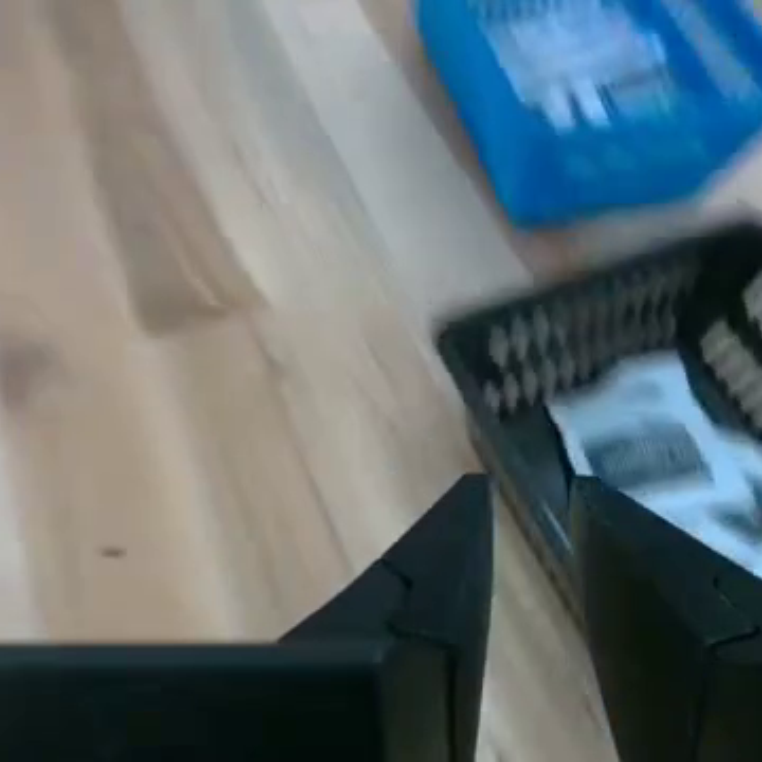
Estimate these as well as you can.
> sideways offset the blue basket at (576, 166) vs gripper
2.7 cm right
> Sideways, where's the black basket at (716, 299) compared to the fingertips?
7.0 cm right
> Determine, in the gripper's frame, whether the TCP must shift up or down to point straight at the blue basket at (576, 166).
up
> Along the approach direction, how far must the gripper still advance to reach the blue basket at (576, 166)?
14.5 cm
